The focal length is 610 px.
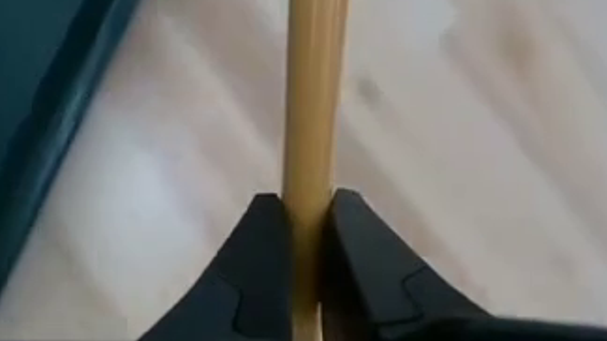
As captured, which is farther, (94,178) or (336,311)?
(94,178)

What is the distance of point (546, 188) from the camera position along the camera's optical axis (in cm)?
31.7

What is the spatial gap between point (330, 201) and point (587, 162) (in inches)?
10.76

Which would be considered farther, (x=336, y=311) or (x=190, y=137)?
(x=190, y=137)

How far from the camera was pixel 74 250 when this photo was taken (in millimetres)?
212

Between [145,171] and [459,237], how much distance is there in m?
0.145

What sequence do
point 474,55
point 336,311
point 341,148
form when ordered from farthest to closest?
point 474,55, point 341,148, point 336,311

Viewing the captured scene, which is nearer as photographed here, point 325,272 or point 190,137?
point 325,272

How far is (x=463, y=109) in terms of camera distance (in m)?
0.309

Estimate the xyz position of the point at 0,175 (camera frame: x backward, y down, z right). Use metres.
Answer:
(-0.204, 0.002, -0.107)

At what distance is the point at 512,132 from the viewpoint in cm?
31.9

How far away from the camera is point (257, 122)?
25.8cm

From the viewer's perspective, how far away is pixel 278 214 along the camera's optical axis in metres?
0.095

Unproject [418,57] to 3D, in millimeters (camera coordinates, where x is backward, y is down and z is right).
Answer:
(-307, -57, 56)

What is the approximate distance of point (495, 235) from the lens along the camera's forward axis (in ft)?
0.971

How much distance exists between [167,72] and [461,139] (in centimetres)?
14.6

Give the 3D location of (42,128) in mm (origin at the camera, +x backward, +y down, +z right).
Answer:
(-209, -15, -95)

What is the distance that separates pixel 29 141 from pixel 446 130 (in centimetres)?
19.1

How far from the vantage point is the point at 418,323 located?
65mm

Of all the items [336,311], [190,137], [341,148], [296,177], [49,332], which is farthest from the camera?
[341,148]

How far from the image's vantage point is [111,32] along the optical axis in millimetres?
220

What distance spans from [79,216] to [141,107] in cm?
5.0

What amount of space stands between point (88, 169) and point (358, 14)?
0.502 ft
